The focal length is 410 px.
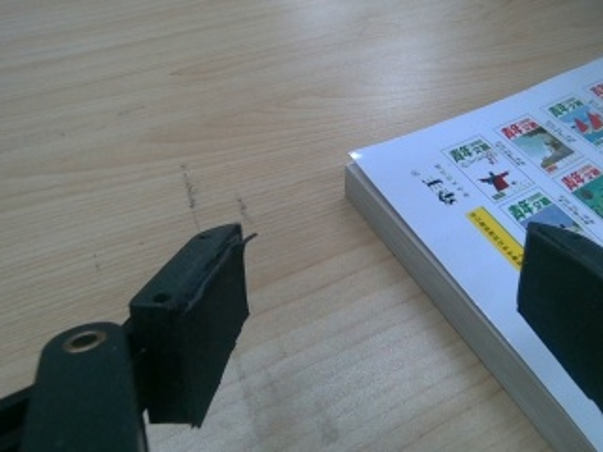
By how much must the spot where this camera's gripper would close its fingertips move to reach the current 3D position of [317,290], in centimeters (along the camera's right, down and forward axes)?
(-1.4, 1.8, 5.0)

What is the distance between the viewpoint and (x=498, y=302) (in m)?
0.131

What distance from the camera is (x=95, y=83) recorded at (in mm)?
252

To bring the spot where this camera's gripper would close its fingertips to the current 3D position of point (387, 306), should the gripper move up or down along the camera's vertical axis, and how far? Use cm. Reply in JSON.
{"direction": "down", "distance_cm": 2.3}

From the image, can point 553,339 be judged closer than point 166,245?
Yes

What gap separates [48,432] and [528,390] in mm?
127

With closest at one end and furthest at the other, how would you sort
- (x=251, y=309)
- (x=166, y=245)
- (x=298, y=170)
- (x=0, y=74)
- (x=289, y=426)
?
(x=289, y=426), (x=251, y=309), (x=166, y=245), (x=298, y=170), (x=0, y=74)

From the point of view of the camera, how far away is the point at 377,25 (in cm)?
28.1

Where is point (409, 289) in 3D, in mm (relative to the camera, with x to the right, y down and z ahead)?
(43, 25, 160)

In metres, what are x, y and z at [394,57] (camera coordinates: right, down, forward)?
(0.060, -0.108, 0.257)

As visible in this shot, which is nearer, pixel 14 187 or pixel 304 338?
pixel 304 338

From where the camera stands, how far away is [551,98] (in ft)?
0.647

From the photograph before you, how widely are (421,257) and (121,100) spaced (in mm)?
191

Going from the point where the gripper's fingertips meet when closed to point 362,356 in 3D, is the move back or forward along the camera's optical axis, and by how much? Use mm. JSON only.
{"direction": "forward", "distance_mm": 33}

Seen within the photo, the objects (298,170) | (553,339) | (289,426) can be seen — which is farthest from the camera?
(298,170)

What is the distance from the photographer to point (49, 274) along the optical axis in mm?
175

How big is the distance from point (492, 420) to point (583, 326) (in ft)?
0.237

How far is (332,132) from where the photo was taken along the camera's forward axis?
0.217 m

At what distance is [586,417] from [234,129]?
195 mm

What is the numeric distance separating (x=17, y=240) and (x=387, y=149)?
0.536 ft

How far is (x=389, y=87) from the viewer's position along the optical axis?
0.782 feet

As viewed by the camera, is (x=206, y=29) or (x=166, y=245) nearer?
(x=166, y=245)

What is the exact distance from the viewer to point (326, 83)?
0.795 ft

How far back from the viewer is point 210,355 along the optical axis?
0.079 meters

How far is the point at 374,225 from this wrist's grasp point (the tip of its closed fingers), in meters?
0.064

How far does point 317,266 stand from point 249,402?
0.057 meters

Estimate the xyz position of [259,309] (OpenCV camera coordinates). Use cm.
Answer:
(-1.6, 3.2, 15.9)
